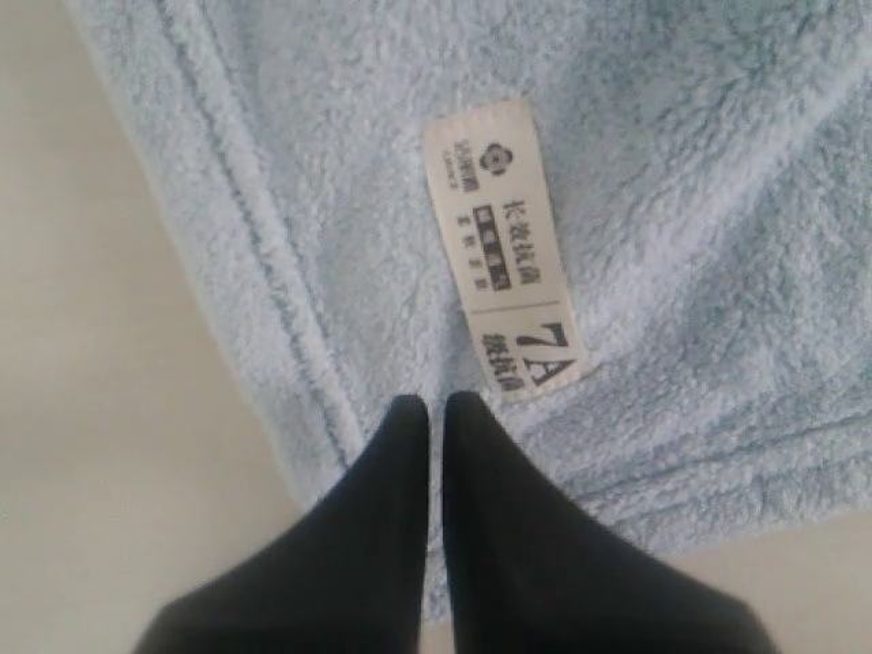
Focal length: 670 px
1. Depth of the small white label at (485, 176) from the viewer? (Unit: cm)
Around 12.1 centimeters.
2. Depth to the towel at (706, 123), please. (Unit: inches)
The camera is 4.3 inches from the towel at (706, 123).
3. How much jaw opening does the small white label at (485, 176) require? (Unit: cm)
2.0 centimeters, roughly.
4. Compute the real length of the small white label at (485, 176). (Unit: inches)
About 2.3 inches, I think.
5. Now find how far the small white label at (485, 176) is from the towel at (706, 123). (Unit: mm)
About 37 millimeters.
